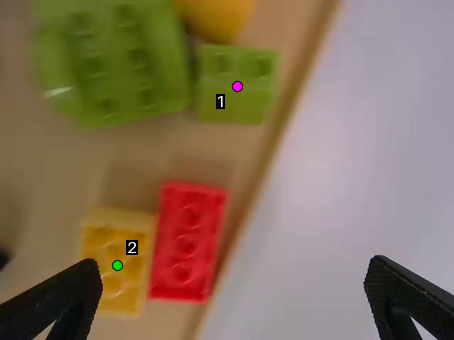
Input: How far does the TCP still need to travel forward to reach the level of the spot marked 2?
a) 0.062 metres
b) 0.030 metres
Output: b
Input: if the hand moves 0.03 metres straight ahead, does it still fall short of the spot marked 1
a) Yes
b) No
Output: a
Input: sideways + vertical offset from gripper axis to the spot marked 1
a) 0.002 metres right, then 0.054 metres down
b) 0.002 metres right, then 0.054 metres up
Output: b
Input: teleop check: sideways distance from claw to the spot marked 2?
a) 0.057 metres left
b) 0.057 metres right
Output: a
